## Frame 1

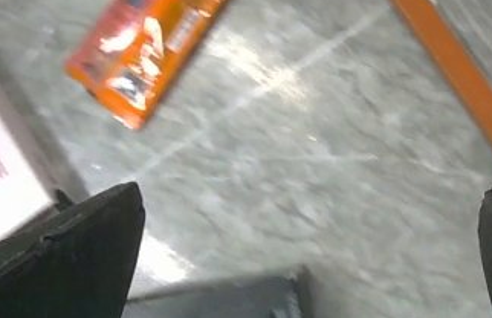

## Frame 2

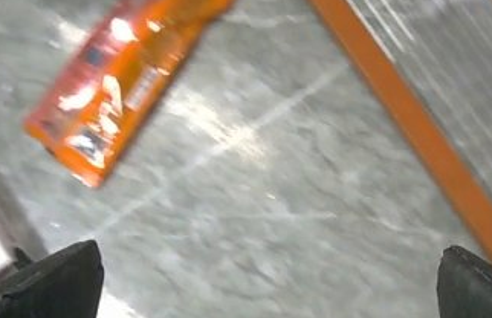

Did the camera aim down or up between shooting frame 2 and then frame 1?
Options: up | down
down
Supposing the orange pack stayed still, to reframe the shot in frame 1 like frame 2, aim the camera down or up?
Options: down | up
up
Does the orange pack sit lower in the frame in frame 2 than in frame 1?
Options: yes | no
yes
